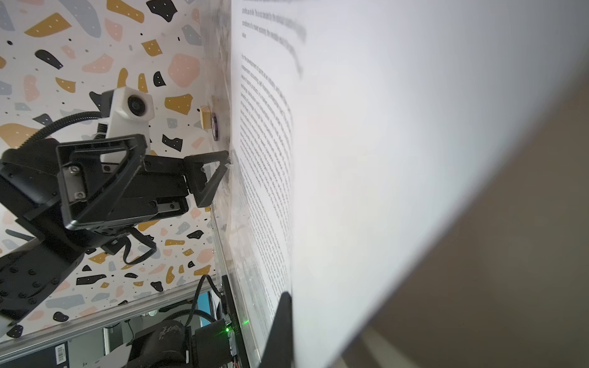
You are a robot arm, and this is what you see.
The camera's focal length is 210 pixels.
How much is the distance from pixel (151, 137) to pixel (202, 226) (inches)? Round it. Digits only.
11
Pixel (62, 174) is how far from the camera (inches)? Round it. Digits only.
7
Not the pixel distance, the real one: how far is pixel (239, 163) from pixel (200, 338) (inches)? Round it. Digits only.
11
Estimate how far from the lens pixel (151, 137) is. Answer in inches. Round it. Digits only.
18
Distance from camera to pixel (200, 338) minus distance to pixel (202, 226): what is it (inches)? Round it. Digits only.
-11
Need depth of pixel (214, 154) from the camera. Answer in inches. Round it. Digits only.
10
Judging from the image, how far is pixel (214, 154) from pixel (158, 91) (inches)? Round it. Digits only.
11
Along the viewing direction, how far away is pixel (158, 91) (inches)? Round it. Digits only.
16
